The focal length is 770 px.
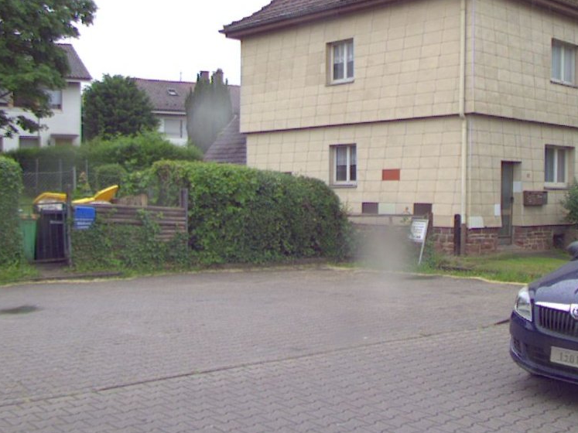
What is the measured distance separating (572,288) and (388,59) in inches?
551

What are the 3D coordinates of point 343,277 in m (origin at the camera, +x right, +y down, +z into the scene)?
(1.04, 1.11, 14.65)

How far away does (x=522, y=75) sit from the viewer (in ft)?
61.1

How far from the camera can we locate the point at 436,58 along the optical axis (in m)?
18.0

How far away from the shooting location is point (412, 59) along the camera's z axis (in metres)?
18.5

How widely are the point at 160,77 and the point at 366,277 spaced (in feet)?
165

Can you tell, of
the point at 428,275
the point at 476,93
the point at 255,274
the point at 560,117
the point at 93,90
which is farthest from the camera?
the point at 93,90

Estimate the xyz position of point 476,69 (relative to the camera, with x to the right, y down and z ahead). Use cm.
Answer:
(420, -318, 1729)

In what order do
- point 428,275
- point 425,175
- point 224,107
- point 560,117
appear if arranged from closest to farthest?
1. point 428,275
2. point 425,175
3. point 560,117
4. point 224,107

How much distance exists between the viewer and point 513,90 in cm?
1832

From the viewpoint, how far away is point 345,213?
1848cm

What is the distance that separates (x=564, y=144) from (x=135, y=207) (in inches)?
486

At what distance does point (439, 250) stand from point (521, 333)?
40.4 feet

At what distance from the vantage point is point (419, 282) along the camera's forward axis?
13825 millimetres

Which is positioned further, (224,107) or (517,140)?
(224,107)

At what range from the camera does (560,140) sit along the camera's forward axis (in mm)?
20258

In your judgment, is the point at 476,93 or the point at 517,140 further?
the point at 517,140

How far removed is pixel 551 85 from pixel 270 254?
859 cm

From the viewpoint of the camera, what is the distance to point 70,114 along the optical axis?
43.7 metres

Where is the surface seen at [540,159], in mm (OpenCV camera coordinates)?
(6379, -1380, 19553)

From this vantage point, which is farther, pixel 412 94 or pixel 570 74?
pixel 570 74

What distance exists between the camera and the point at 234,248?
52.7ft

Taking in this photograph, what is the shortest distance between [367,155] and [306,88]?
2779mm
